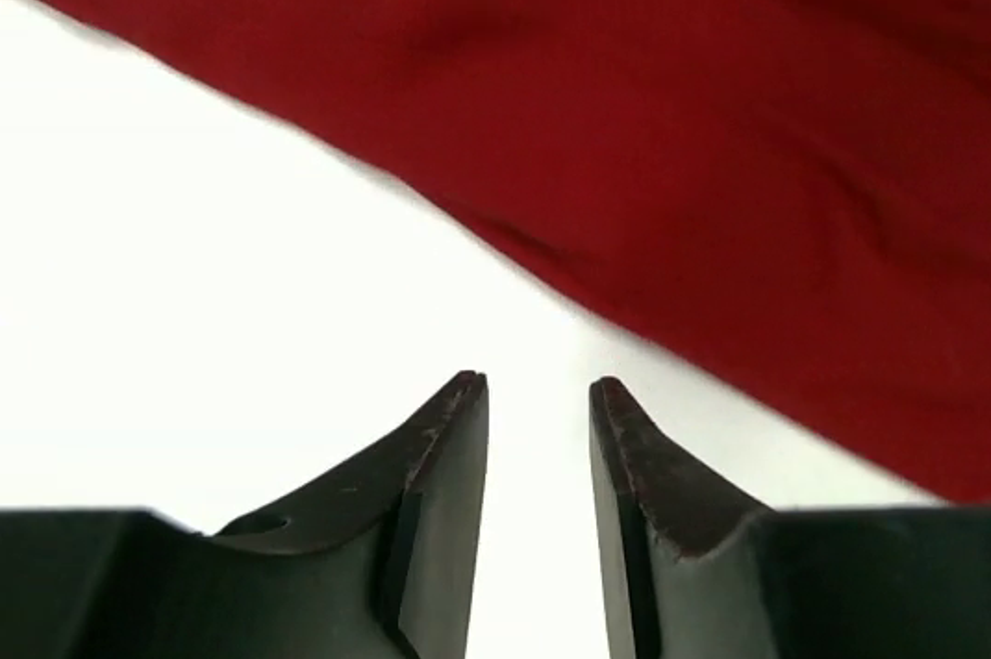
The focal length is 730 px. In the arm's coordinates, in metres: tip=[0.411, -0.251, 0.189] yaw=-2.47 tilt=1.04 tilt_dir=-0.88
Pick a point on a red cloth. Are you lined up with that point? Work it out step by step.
Red cloth: at (797, 115)
Where the gripper would land if lowered vertically: (565, 401)
Offset right in the picture ≈ 0.106 m
Offset up in the picture ≈ 0.127 m
Picture right, in the arm's axes = (cos(yaw), sin(yaw)) = (cos(-2.47), sin(-2.47)) = (-0.783, -0.622)
Picture up, in the arm's axes = (-sin(yaw), cos(yaw)) = (0.622, -0.783)
Move = offset right · picture right + offset up · picture up = 0.106 · (-0.783, -0.622) + 0.127 · (0.622, -0.783) = (-0.004, -0.165) m
Target = tip + move = (0.411, -0.251) + (-0.004, -0.165) = (0.407, -0.416) m
Distance to move = √((-0.004)² + (-0.165)²) = 0.165 m
Lined up (within 0.02 m)? 0.165 ≥ 0.02, so no
